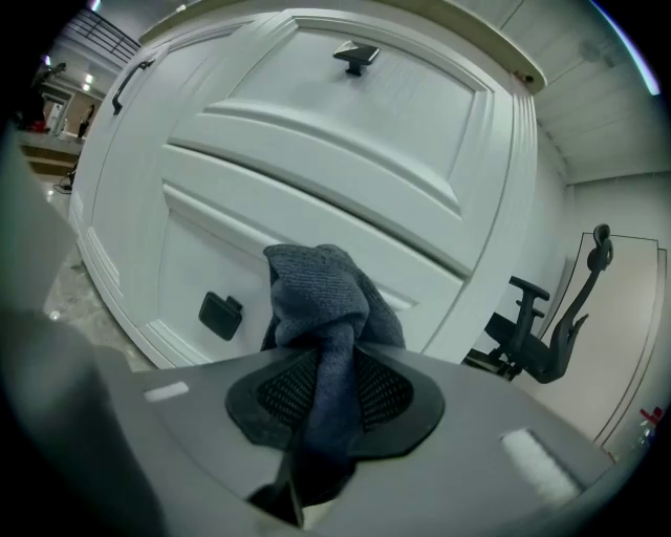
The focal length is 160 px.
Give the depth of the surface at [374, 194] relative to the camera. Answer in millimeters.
87 millimeters.
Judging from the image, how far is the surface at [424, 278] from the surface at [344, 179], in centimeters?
I'd say 7.9 centimeters.
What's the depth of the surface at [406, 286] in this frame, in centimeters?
It's about 9.6 centimeters away.
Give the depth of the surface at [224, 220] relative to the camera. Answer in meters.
Estimated at 0.088 meters.
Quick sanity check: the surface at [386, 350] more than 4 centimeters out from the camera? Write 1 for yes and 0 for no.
1
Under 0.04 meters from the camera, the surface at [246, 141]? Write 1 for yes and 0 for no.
0
